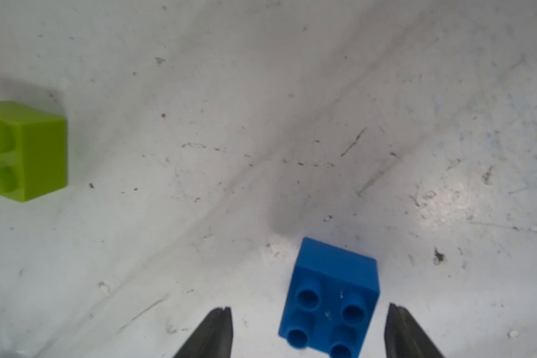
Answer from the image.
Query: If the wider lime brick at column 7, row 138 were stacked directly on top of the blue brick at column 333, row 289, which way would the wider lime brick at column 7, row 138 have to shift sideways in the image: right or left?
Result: right
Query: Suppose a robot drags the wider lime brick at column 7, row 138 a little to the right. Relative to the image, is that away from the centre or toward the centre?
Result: toward the centre
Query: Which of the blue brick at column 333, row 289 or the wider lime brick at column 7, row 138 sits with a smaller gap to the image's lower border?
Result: the blue brick
